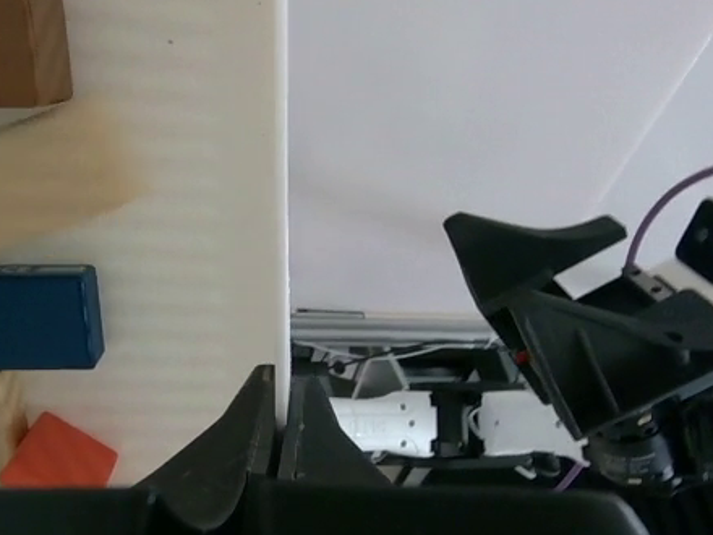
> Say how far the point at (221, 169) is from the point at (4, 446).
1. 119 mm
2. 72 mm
1
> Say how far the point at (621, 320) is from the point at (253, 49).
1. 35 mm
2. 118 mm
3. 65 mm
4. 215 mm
4
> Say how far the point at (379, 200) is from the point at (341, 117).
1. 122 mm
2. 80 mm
1
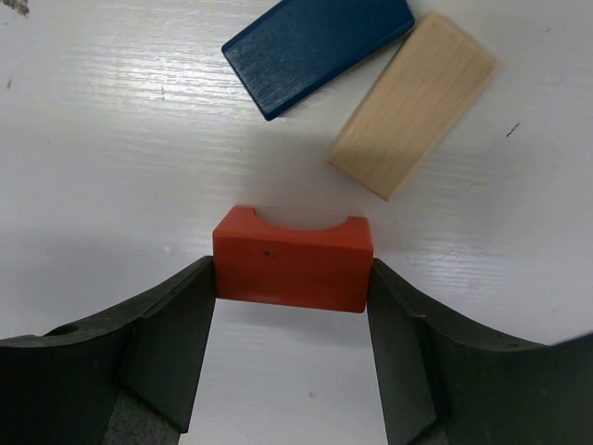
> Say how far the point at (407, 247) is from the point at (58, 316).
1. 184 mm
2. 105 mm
1
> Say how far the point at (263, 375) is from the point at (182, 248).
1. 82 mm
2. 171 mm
1
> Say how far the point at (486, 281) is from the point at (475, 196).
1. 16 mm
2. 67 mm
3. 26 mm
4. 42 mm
4
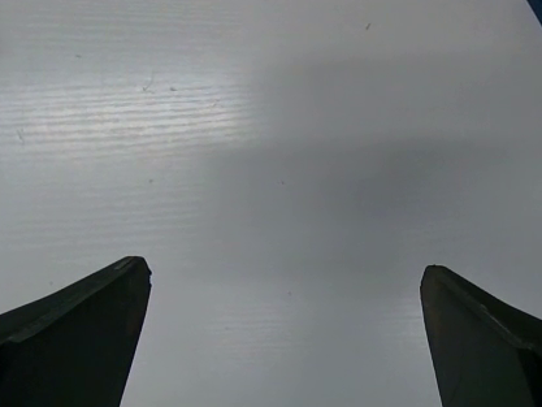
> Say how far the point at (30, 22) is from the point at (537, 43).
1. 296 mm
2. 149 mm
1
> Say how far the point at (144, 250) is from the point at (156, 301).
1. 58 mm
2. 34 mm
2
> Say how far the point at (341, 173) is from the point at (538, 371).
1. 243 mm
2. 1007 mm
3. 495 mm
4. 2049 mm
1
